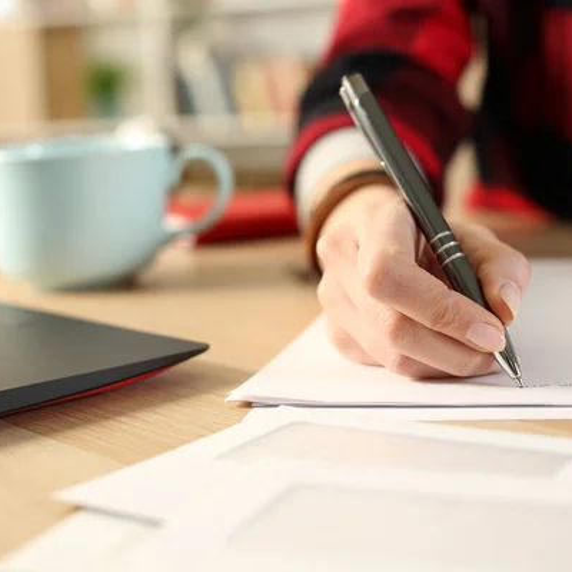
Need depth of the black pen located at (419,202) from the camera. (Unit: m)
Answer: That's 0.507 metres.
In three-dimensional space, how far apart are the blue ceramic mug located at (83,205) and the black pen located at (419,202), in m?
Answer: 0.243 metres
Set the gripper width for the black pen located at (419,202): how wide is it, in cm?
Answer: roughly 0.9 centimetres
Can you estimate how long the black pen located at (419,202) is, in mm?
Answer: Estimated 135 millimetres.
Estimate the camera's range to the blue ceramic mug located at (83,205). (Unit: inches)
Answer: It's roughly 27.1 inches from the lens.
